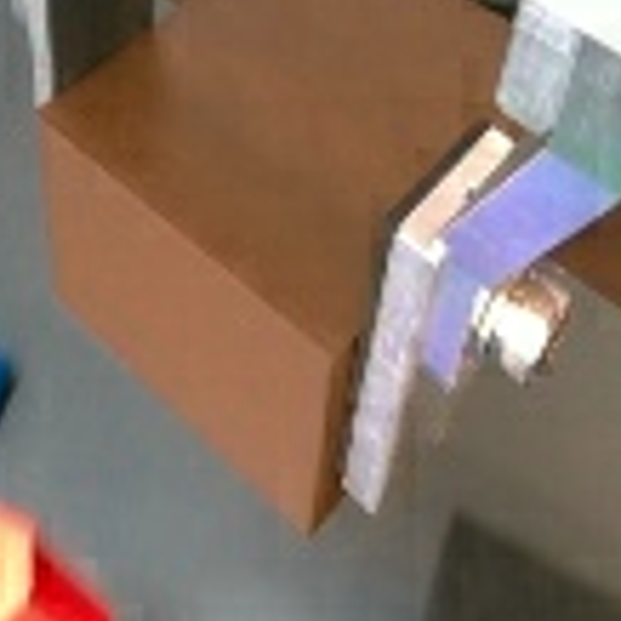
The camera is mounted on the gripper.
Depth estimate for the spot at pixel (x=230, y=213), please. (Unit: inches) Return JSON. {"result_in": 5.6}
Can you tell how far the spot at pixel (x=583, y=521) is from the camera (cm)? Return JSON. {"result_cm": 28.0}
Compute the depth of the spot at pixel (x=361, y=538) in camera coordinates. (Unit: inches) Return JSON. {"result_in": 11.3}
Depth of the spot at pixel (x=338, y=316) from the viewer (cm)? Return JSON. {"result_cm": 13.3}
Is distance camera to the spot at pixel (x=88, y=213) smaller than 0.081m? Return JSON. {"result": false}
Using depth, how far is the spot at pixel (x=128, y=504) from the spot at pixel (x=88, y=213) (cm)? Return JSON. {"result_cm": 16.3}
